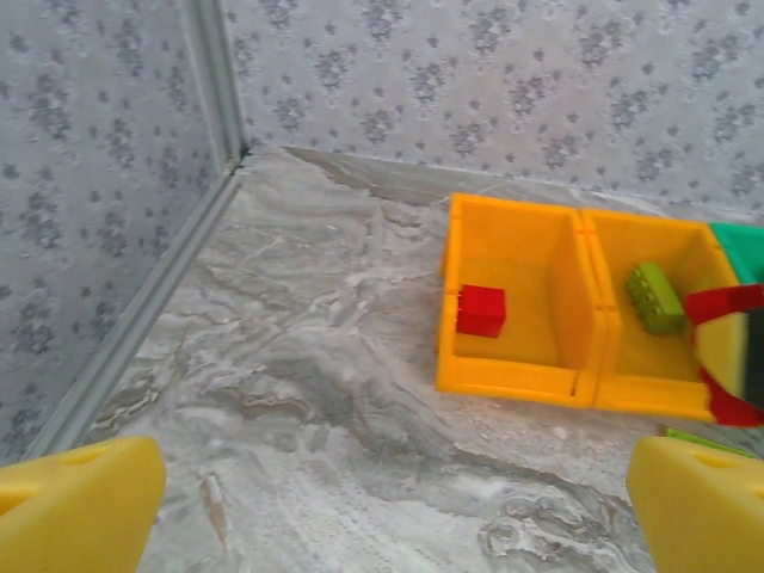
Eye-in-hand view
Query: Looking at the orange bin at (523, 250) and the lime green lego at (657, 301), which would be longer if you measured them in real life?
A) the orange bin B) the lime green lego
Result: A)
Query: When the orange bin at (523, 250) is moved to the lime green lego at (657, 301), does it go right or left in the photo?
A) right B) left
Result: A)
